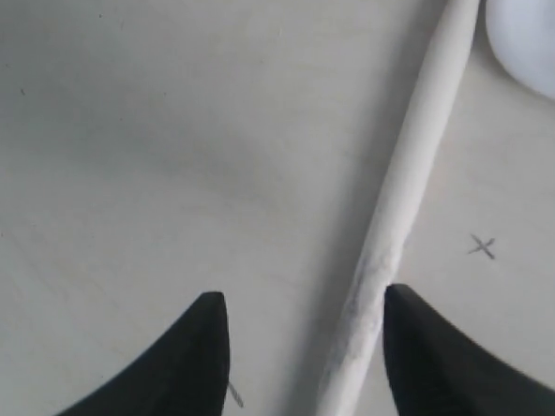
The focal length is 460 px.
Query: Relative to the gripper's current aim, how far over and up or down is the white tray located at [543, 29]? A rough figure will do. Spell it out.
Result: Right by eight centimetres; up by seven centimetres
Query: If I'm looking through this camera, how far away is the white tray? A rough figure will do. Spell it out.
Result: Fifteen centimetres
